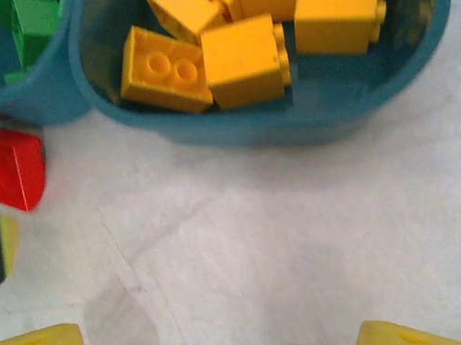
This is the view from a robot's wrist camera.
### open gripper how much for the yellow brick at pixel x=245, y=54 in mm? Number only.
42

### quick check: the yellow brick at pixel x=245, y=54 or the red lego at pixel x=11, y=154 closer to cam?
yellow brick

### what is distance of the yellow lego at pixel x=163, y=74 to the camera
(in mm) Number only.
193

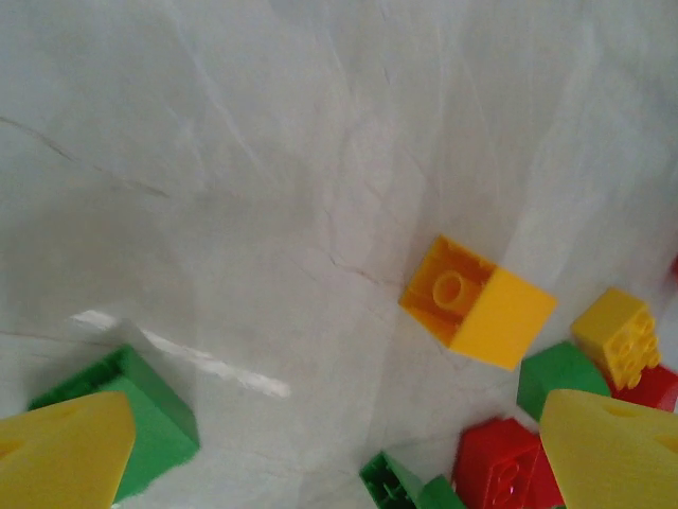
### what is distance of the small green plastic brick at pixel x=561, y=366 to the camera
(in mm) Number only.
207

